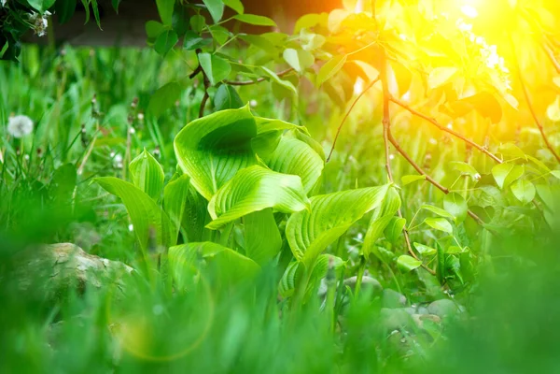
The stone in grass located at <65, 270>, length end to end, in m? Roughly is fine. Format: JSON
Answer: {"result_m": 0.2}
I'm trying to tell which is farther from the camera, the vine stem located at <387, 149> or the stone in grass located at <65, 270>. Format: JSON
Answer: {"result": "vine stem"}
Exceeds 0.039 metres in width: the small green leaf located at <147, 174>? Format: JSON
Answer: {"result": true}
